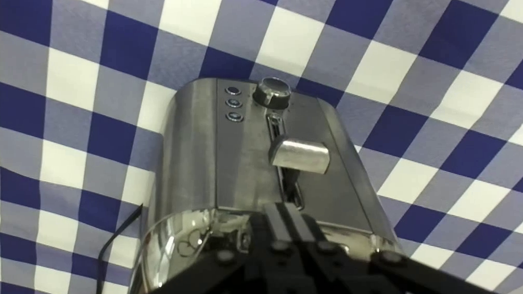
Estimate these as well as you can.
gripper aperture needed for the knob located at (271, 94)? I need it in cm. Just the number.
2.6
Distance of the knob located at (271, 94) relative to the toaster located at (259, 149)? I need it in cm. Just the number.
5.7
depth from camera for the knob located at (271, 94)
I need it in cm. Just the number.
27.2
